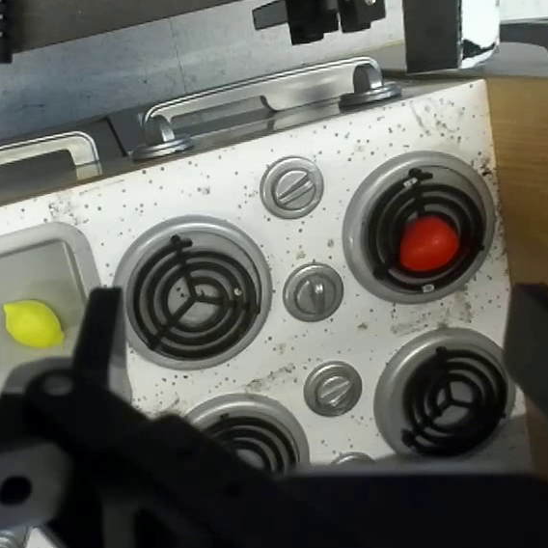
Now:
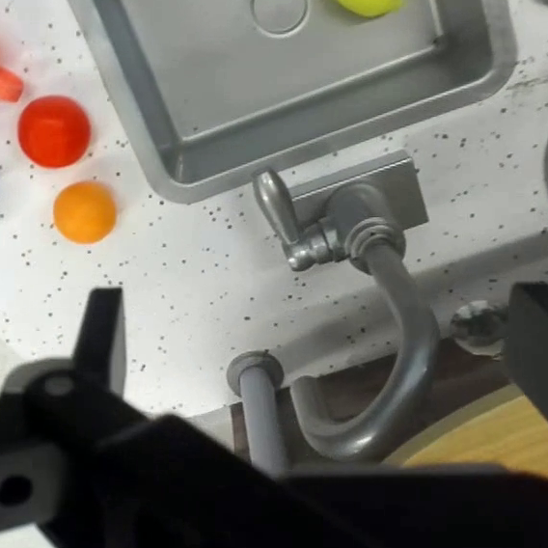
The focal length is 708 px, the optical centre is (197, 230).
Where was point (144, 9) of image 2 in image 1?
out of view
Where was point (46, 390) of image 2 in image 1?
on the gripper
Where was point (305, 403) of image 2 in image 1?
out of view
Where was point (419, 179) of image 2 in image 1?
hidden
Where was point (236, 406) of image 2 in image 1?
out of view
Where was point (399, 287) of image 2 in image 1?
out of view
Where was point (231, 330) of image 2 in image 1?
out of view
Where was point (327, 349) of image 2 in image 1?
out of view
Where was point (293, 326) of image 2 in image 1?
out of view
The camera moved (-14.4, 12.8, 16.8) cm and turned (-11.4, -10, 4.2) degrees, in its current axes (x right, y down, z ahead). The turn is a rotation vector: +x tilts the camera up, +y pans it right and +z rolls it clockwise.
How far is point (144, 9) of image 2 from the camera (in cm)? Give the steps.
In image 1: out of view, so can't triangulate
Depth by eye ≈ 49.6 cm
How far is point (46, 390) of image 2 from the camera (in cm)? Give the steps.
In image 1: it moves with the camera, so can't triangulate
Depth by eye ≈ 11.1 cm
